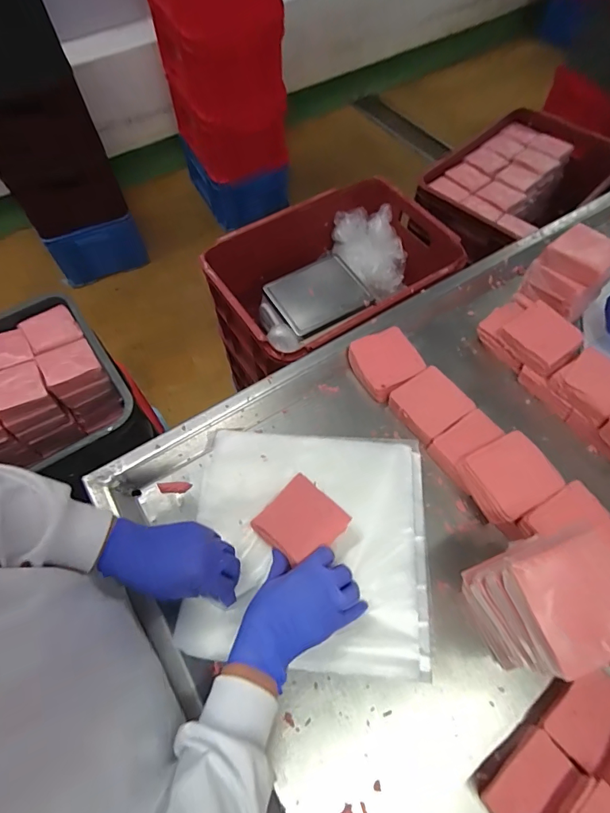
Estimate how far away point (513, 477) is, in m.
0.503
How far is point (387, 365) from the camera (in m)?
0.635
